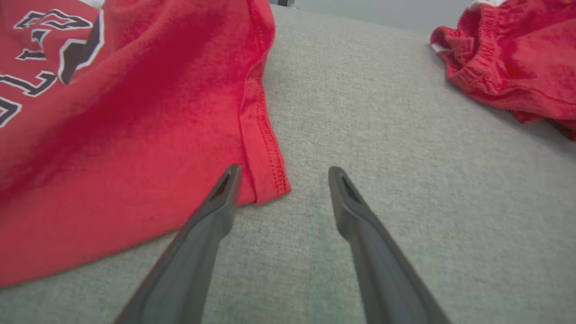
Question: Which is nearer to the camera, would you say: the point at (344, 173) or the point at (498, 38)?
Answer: point at (344, 173)

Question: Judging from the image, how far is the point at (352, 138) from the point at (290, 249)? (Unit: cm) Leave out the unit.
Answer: 8.3

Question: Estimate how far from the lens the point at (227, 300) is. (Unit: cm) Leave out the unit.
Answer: 9.5

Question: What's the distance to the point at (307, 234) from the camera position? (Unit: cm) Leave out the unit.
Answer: 11.2

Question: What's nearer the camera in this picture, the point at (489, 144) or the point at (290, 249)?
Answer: point at (290, 249)

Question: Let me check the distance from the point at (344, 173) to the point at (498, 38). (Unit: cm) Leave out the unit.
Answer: 24.4

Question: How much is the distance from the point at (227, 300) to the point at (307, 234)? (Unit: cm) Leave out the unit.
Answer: 4.7

